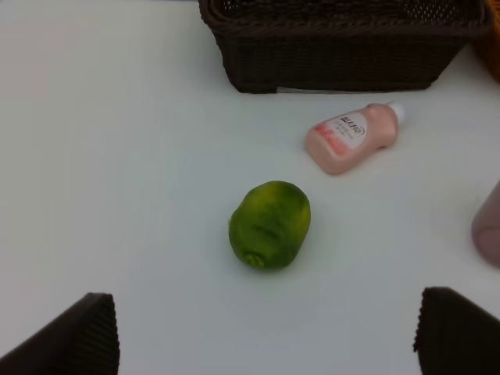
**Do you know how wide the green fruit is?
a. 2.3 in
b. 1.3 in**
a

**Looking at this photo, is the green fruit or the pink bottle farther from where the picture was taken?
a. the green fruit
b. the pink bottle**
b

